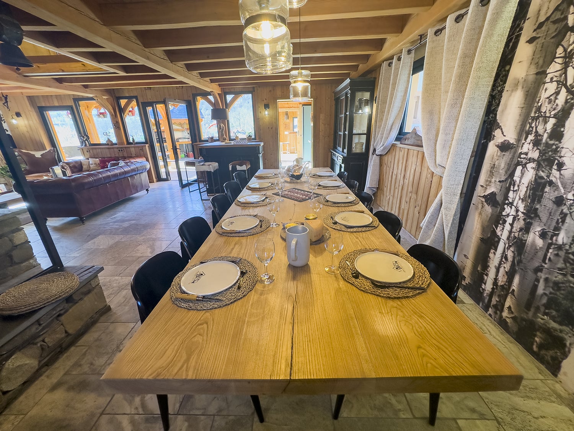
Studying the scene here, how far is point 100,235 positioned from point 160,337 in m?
3.40

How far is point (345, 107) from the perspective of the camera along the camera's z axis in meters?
4.40

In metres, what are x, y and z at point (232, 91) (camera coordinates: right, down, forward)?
(-1.38, -3.16, 5.87)

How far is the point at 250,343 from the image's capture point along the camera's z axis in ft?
2.29

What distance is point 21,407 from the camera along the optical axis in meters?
1.23

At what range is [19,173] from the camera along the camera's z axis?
150cm

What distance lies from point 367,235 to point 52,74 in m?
5.73

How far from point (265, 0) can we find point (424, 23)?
1802 millimetres

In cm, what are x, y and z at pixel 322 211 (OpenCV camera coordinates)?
(28, -3, 179)

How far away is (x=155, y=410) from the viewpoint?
1.20 meters

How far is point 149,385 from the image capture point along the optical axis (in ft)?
2.02

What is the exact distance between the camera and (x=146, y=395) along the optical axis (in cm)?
127

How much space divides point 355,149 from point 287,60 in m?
2.97

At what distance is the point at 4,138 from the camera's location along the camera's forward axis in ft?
4.58

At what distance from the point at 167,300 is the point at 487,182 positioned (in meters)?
2.19

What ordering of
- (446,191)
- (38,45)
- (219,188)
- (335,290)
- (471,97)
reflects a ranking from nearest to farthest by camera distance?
(335,290) < (471,97) < (446,191) < (38,45) < (219,188)

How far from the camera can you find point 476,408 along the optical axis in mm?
1171

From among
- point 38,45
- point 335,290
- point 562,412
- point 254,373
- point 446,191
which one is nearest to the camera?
point 254,373

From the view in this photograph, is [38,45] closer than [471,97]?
No

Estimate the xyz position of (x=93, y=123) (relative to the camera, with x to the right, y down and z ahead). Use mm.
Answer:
(-5621, -2663, 6660)

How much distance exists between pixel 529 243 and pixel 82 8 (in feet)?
12.3

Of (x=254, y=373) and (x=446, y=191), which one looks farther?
(x=446, y=191)
